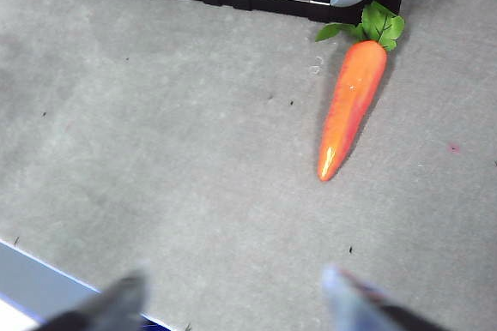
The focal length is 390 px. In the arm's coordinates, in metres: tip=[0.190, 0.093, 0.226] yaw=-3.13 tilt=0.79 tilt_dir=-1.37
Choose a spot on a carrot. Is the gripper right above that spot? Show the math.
Carrot: at (352, 108)
Going straight down, the gripper lands at: (282, 330)
Offset right in the image ≈ 0.071 m
Offset up in the image ≈ 0.190 m
Image right, in the arm's axes = (cos(yaw), sin(yaw)) = (cos(-3.13), sin(-3.13)) = (-1.000, -0.012)
Image up, in the arm's axes = (-sin(yaw), cos(yaw)) = (0.012, -1.000)
Move = offset right * image right + offset up * image up = 0.071 * (-1.000, -0.012) + 0.190 * (0.012, -1.000) = (-0.069, -0.191) m
Target = tip + move = (0.190, 0.093) + (-0.069, -0.191) = (0.121, -0.098) m
Distance to move = sqrt((-0.069)^2 + (-0.191)^2) = 0.203 m
Lined up (within 0.02 m)? 0.203 >= 0.02, so no
